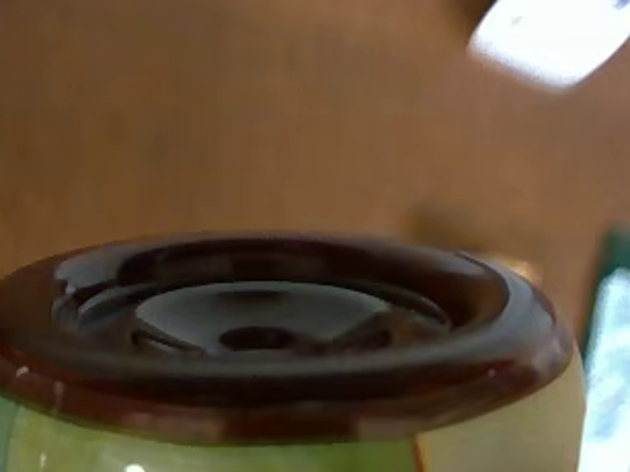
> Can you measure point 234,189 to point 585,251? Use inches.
Roughly 10.1 in in a straight line.
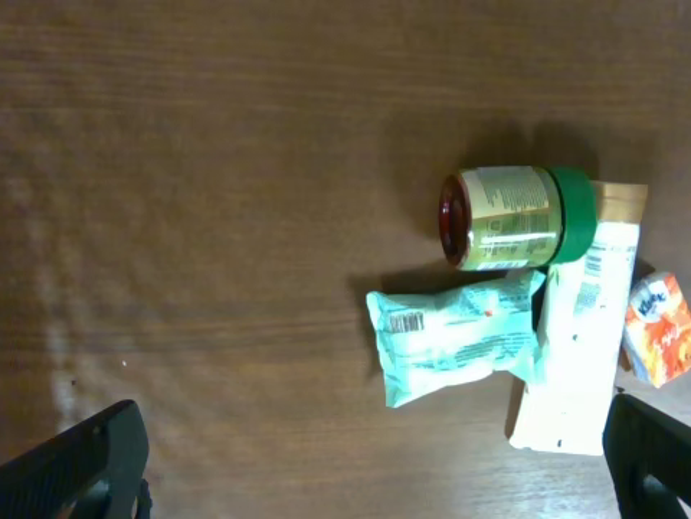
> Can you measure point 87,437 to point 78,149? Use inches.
Roughly 11.6 in in a straight line.
